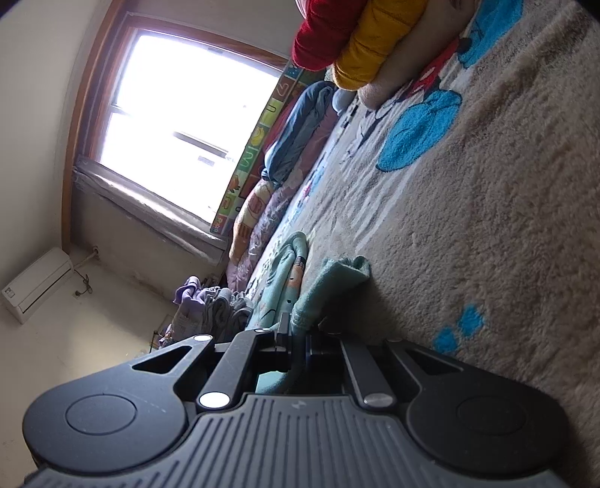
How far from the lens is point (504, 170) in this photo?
0.074m

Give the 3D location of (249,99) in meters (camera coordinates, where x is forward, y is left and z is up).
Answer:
(1.642, 0.313, 1.027)

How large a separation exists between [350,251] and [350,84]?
251mm

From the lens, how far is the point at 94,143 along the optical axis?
1.783 meters

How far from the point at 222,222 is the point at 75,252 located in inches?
69.59

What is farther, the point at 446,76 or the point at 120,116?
the point at 120,116

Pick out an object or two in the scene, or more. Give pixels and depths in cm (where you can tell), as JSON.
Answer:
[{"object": "window", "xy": [191, 124]}, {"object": "garment", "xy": [300, 312]}, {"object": "blanket", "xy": [488, 233], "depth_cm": 7.5}]

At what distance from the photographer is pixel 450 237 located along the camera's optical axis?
0.095 meters

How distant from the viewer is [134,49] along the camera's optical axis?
4.715ft

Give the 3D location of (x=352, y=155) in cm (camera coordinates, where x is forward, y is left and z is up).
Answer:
(37.6, -8.0, 14.0)

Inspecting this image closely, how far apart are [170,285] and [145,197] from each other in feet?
2.644

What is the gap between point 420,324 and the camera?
3.59 inches

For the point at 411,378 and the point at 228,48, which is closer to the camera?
the point at 411,378

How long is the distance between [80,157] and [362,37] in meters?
2.599

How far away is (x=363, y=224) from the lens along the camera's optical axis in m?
0.207

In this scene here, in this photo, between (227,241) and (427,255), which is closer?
(427,255)

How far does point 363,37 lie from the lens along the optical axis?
22.9 centimetres

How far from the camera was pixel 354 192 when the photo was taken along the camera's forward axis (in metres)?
0.271
